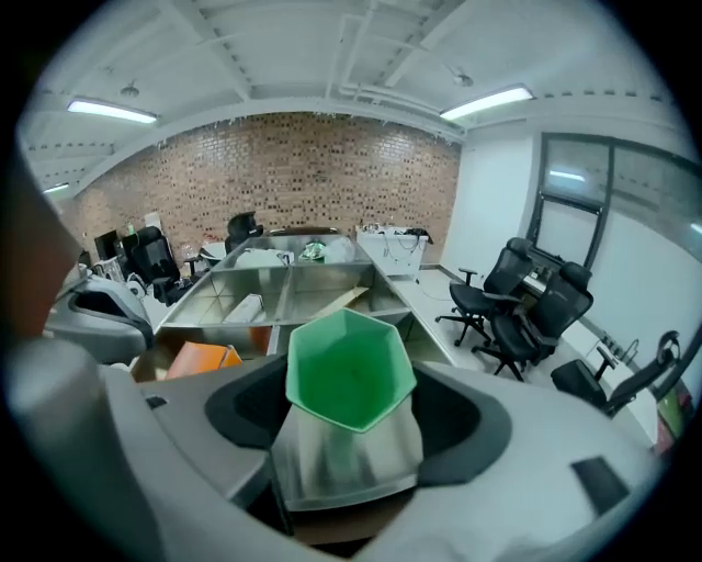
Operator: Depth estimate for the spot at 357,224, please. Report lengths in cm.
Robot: Maybe 251.6 cm.
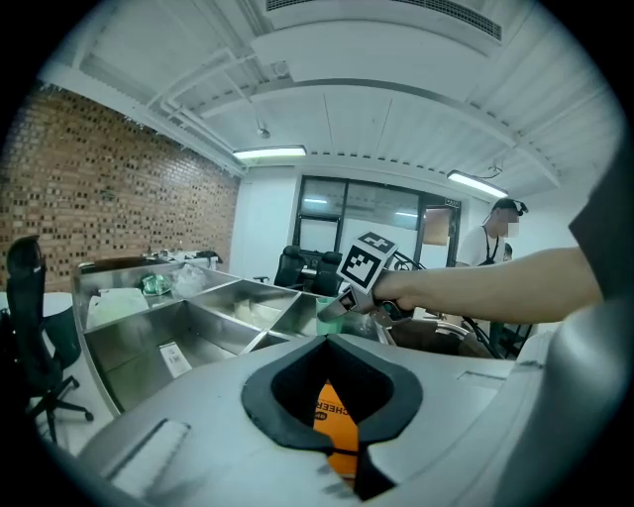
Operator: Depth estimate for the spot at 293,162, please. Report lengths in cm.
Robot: Maybe 255.5 cm.
